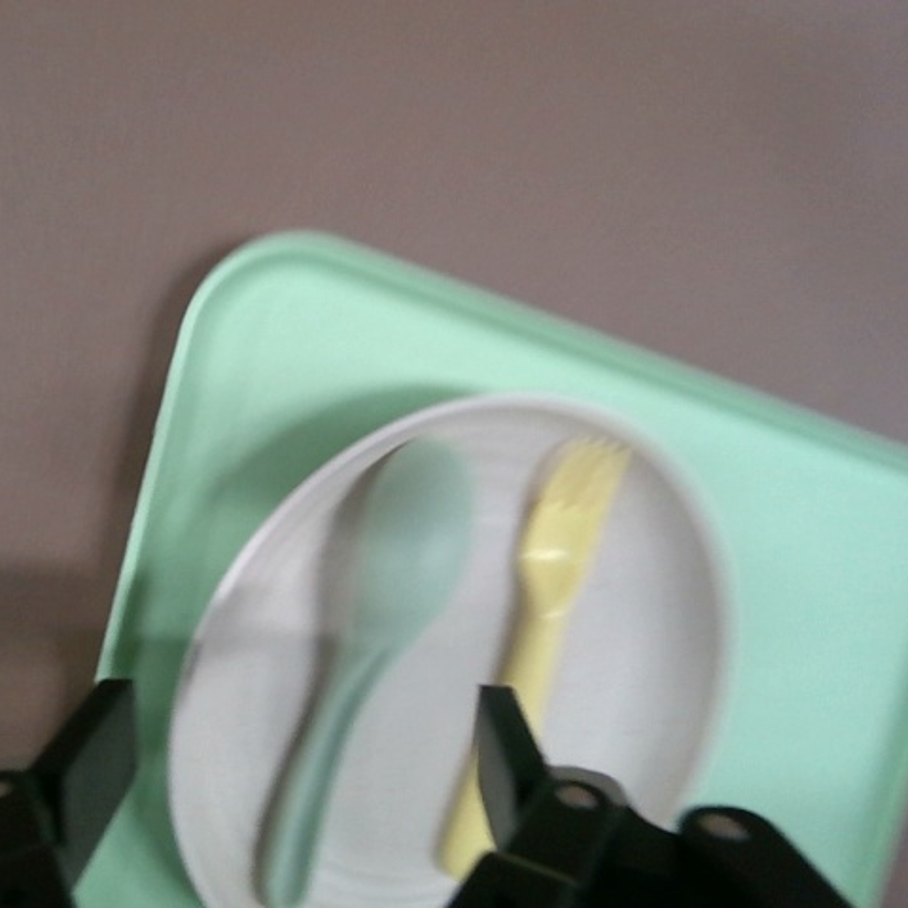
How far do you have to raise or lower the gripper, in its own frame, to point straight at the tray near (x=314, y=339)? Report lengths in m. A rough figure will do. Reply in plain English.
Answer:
For the arm to point straight at the tray near (x=314, y=339), its up/down shift in the gripper's own frame is 0.09m up.
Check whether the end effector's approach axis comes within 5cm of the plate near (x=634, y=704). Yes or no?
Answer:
no
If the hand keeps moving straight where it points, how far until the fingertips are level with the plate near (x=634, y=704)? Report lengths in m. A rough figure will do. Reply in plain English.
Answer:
The along-axis distance from the fingertips to the plate near (x=634, y=704) works out to 0.08m.
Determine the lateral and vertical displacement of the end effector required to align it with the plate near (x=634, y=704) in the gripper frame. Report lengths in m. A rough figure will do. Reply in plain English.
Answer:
To center the plate near (x=634, y=704) on the tool axis, the gripper moves 0.11m right and 0.03m down.
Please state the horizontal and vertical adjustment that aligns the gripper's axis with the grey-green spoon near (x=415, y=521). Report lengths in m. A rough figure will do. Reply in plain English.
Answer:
To line the gripper up with the grey-green spoon near (x=415, y=521) in its own frame, it should move 0.03m right and 0.04m up.
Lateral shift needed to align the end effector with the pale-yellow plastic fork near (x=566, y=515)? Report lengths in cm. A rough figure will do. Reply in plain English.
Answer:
To line the gripper up with the pale-yellow plastic fork near (x=566, y=515), it needs to move 8cm right.
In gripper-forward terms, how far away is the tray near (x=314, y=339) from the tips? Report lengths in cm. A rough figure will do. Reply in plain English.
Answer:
Depth-wise, along the approach, the tray near (x=314, y=339) lies in front of the fingers by 5cm.
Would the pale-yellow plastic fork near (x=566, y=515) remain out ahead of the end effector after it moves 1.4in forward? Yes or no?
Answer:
yes
